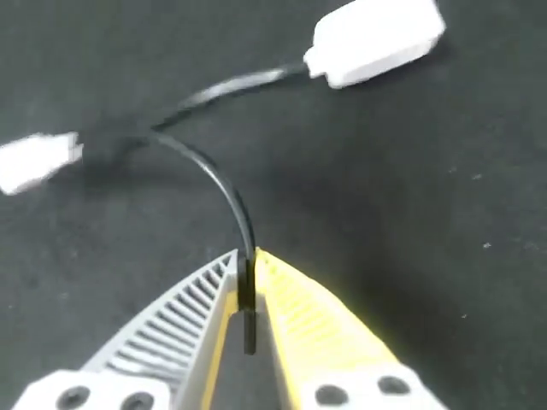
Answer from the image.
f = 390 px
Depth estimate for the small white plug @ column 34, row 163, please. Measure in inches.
Approximately 7.5 in.
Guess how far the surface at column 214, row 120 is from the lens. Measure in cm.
Close to 19.9 cm.
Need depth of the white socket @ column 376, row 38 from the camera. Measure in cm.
Depth: 17.7 cm.
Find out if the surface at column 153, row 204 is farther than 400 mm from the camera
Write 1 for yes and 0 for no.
0
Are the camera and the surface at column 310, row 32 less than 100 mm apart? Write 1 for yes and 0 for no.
0
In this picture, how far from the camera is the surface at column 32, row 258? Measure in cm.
Roughly 19.1 cm from the viewpoint.
